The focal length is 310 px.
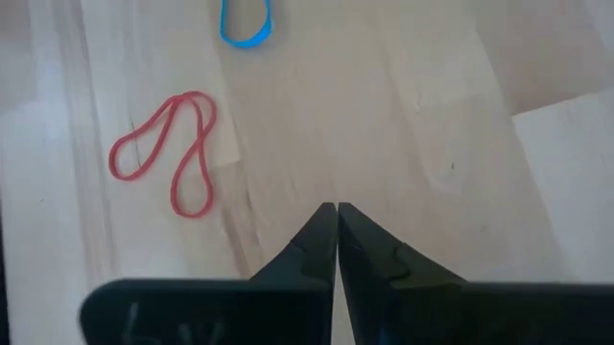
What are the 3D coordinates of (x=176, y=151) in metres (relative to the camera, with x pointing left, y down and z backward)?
(0.079, -0.012, -0.189)

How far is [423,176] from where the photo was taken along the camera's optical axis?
15.5 cm

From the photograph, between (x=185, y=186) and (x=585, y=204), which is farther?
(x=185, y=186)

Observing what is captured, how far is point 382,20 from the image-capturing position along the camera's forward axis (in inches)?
6.68

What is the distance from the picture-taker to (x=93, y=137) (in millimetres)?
205

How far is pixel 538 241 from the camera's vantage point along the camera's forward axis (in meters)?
0.141

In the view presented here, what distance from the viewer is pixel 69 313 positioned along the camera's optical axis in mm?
193

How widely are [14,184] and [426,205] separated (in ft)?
0.886

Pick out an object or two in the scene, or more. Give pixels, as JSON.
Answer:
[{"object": "red band", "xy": [202, 140]}]

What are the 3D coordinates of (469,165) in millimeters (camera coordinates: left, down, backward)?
(-80, -3, -151)

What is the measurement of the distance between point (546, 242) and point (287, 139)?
134 millimetres

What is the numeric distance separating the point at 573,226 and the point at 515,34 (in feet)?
0.312

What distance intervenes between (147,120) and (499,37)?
205mm

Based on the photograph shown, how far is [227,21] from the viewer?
192 mm

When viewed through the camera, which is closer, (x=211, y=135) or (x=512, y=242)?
(x=512, y=242)

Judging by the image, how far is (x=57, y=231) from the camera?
0.203 m

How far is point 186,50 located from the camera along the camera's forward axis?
0.196 m

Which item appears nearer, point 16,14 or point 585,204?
point 585,204
